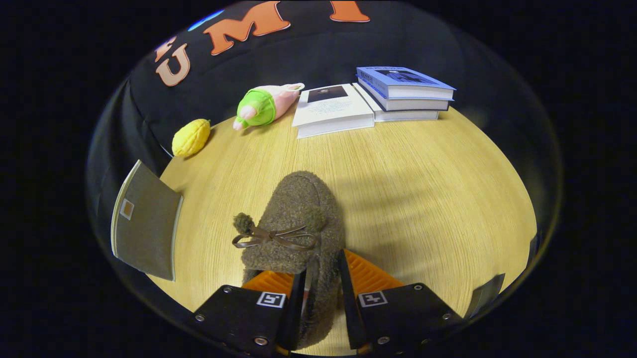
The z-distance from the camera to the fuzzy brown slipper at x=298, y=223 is 13.5 centimeters.
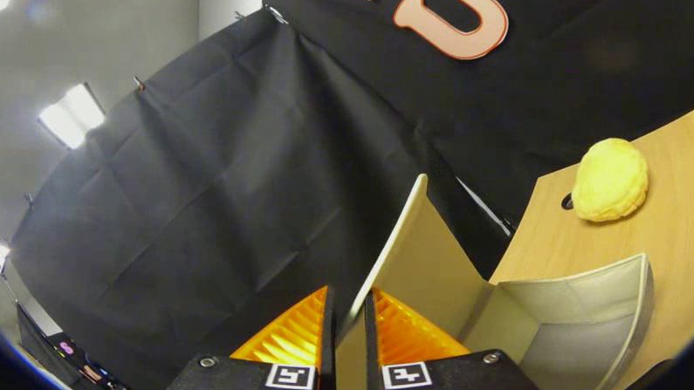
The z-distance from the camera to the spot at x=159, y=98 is 99.8 centimeters.
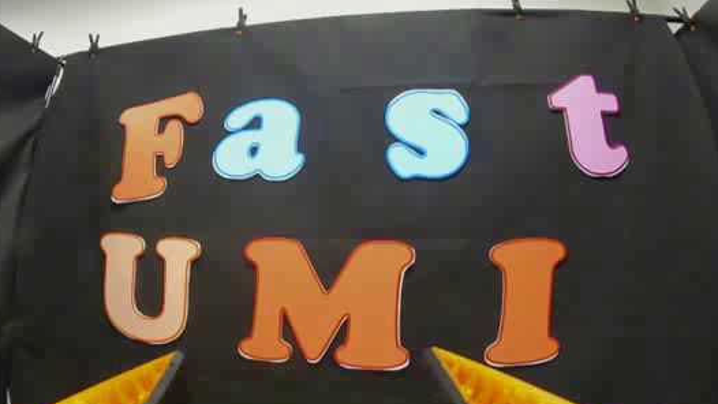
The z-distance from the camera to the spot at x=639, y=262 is 85.0 centimeters.
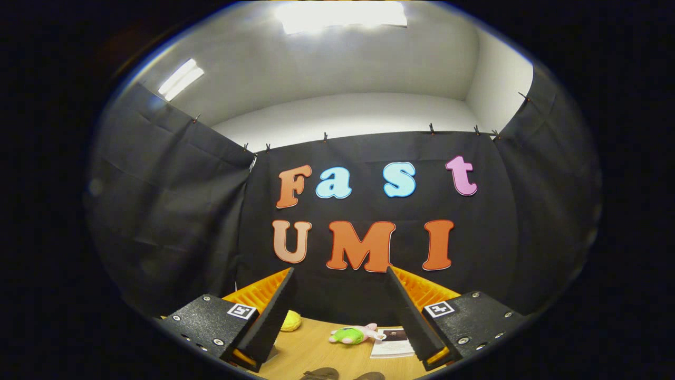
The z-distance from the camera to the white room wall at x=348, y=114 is 244.7 centimeters.
